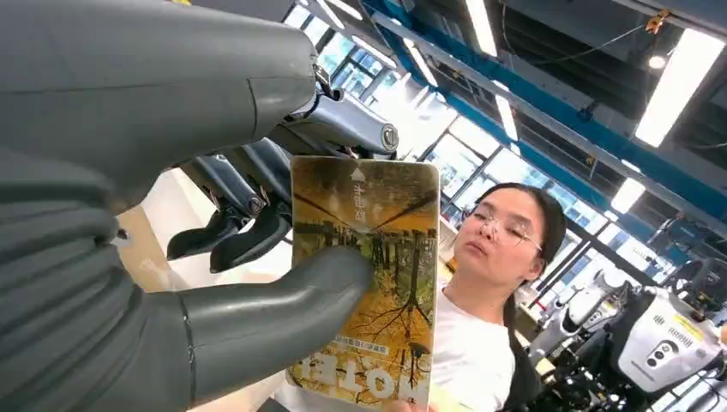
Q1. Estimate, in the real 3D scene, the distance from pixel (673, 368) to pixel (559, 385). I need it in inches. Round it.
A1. Approximately 16 inches

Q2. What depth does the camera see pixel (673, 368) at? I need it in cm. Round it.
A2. Approximately 138 centimetres

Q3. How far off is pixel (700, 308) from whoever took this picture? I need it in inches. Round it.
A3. Approximately 58 inches

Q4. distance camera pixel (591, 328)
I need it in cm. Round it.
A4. Approximately 162 centimetres

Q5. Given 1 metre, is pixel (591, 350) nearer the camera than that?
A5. No

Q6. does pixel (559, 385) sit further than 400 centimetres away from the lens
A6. No

